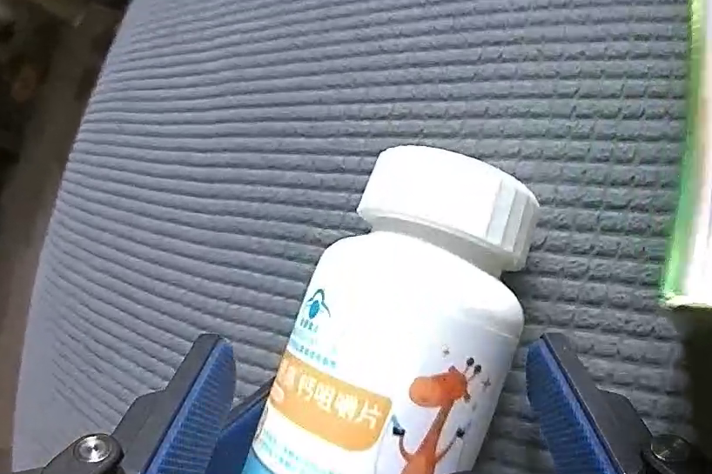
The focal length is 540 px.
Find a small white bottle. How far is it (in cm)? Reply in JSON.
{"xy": [408, 323], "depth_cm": 10.1}
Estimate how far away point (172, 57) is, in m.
0.282
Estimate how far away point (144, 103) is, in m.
0.284
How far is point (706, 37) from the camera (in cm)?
6.4
